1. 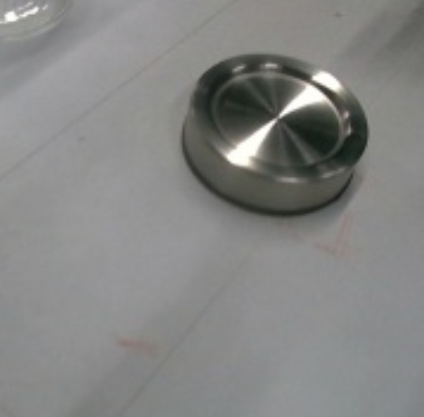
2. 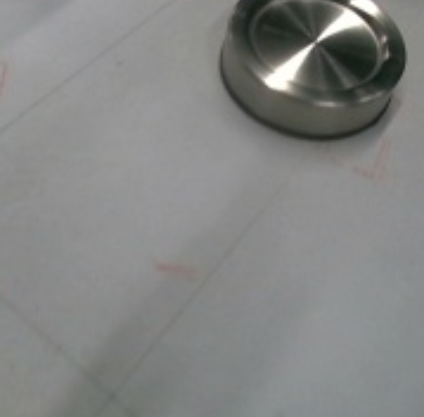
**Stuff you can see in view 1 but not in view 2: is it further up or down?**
up

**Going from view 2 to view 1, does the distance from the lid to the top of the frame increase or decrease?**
increase

